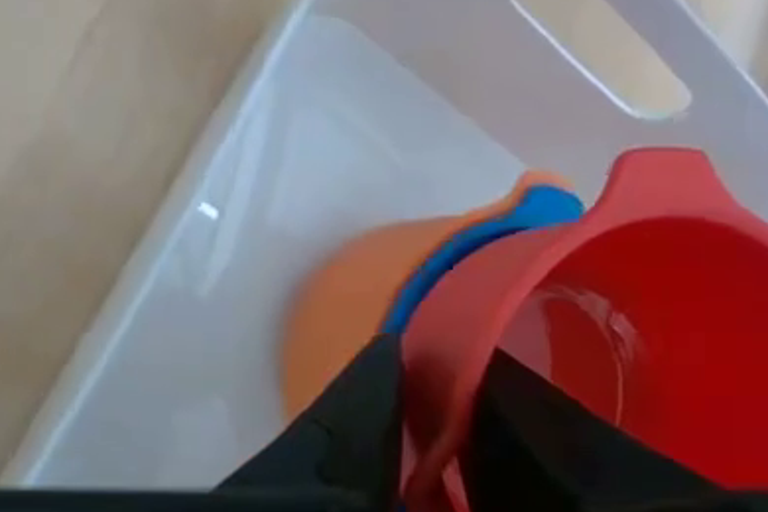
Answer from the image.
If the picture stays fixed, which way must the frame move to put the red cup seen at (664, 355) in the centre, right or left? Answer: right
Hand placement for shoving the red cup seen at (664, 355) toward the gripper: right or left side of it, from the camera's view? Answer: right
